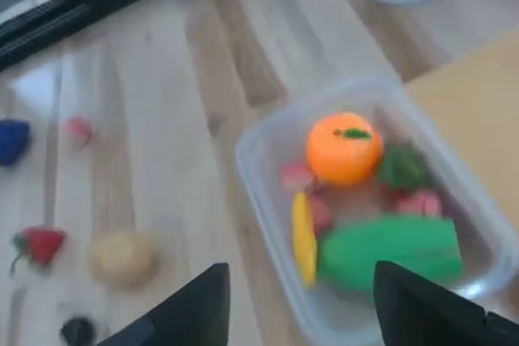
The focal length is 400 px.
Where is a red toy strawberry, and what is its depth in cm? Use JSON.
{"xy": [38, 241], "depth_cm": 35.6}
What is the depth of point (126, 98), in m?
0.45
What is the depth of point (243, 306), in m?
0.29
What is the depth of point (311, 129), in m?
0.30
